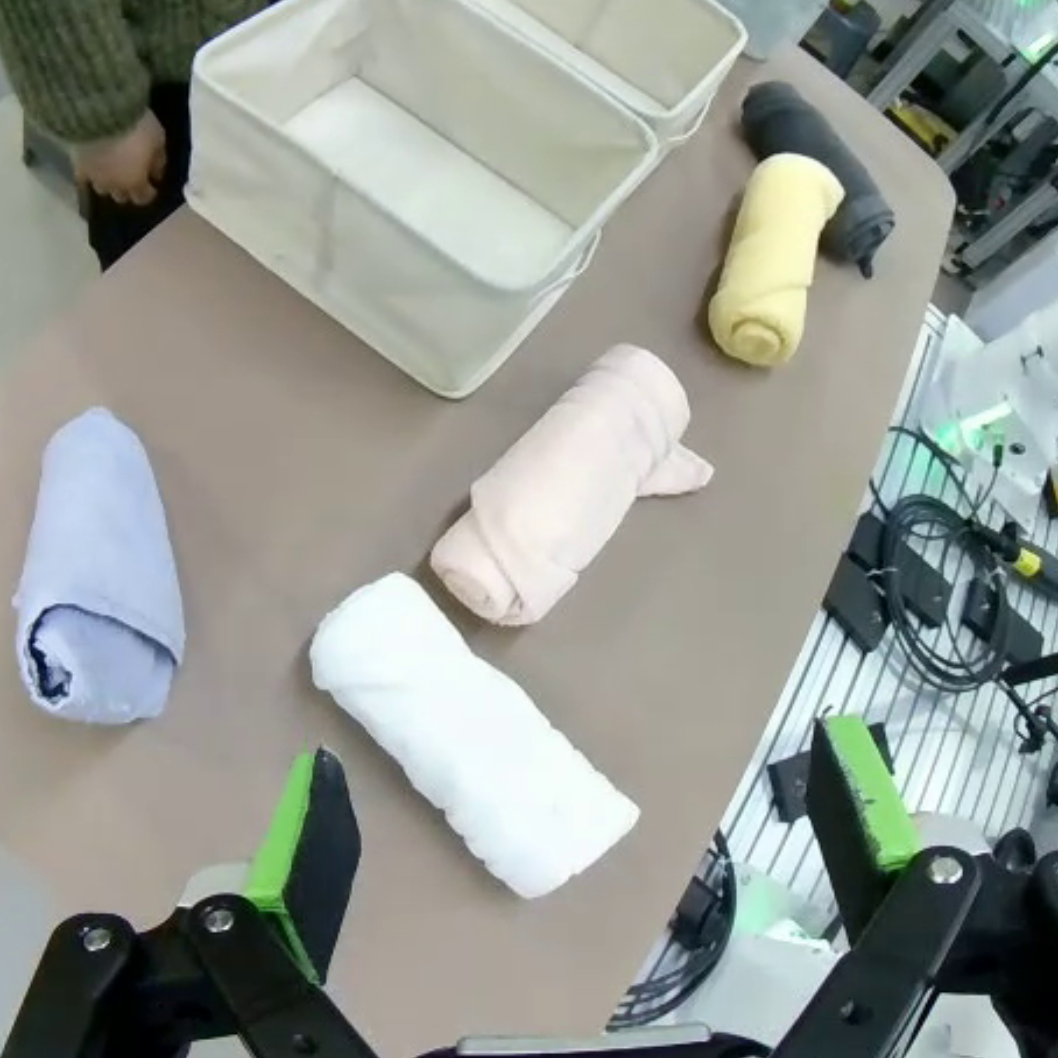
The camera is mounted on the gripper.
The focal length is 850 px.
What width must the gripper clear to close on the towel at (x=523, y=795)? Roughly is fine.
About 8 cm
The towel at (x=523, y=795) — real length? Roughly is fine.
About 21 cm
